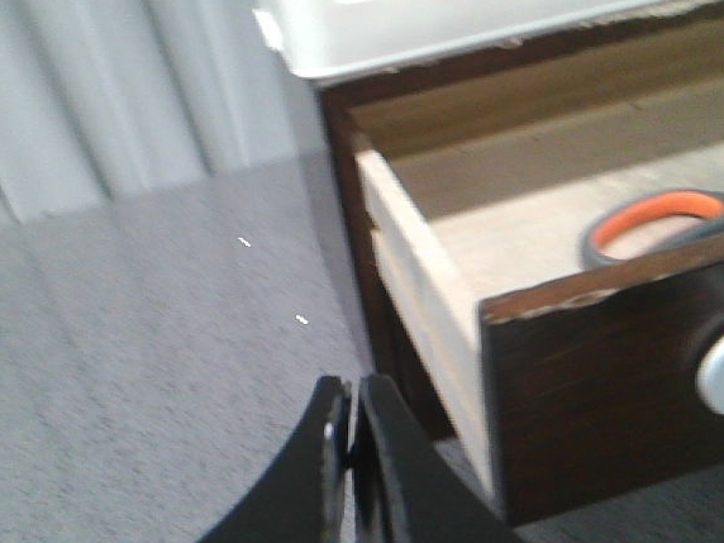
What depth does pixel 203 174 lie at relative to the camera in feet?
2.487

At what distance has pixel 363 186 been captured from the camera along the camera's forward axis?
276 millimetres

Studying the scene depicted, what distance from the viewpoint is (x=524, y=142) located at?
37.1 cm

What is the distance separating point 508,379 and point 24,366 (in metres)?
0.451

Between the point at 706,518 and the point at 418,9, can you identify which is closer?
the point at 418,9

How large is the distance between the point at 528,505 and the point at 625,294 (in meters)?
0.071

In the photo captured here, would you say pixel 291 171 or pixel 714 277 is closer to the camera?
pixel 714 277

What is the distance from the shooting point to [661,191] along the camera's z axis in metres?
0.307

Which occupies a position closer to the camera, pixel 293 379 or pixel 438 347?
pixel 438 347

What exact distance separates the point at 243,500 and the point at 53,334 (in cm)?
50.8

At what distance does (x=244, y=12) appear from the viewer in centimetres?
66.8

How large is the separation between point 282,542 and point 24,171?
2.448 ft

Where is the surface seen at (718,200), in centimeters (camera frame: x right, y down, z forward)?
(15.5, -3.1, 27.5)

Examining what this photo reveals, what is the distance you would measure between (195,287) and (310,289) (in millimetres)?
108

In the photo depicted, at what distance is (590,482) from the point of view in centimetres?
18.2

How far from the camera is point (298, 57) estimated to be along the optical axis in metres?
0.262

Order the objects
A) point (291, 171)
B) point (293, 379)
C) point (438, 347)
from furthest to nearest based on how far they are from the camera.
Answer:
point (291, 171)
point (293, 379)
point (438, 347)

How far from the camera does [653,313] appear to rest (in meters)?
0.154

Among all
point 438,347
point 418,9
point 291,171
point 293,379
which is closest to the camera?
point 438,347

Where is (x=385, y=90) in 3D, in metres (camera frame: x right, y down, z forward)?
(0.010, -0.076, 0.258)

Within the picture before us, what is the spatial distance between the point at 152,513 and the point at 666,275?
0.307 metres

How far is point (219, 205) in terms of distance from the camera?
2.259 ft

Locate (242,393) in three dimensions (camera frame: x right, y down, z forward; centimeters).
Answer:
(-8.0, 8.1, 42.3)
